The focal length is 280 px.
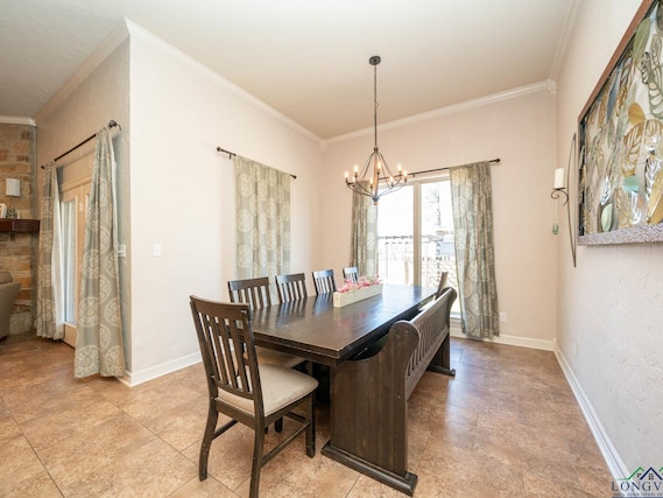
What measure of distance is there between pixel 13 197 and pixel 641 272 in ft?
21.0

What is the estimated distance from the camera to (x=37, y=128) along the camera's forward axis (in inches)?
150

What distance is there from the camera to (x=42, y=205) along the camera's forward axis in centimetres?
332

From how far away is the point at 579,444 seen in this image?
5.71 feet

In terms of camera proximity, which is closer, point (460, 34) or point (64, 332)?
point (460, 34)

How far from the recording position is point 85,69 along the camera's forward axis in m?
2.77

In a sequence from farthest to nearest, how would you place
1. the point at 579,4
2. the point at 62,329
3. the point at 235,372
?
the point at 62,329 > the point at 579,4 > the point at 235,372

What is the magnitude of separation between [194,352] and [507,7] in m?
4.11

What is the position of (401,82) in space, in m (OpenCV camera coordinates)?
(0.77, -1.87, 3.23)

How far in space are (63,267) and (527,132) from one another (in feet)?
18.6

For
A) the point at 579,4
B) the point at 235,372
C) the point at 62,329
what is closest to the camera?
the point at 235,372

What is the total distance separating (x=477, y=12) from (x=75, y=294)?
15.9 feet

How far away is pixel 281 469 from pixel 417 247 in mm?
3236

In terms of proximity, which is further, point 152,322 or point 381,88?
point 381,88

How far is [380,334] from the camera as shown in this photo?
1760mm

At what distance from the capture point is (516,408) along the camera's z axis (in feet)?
6.95

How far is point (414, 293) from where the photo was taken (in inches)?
112

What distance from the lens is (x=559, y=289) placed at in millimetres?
3064

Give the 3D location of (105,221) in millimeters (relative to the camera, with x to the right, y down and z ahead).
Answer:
(-1953, -240, 2346)

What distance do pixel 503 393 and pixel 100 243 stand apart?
360 centimetres

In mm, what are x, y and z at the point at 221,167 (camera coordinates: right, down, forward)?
(-1241, -916, 3129)

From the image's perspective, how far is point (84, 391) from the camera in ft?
7.35

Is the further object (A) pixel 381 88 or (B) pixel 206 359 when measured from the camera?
(A) pixel 381 88
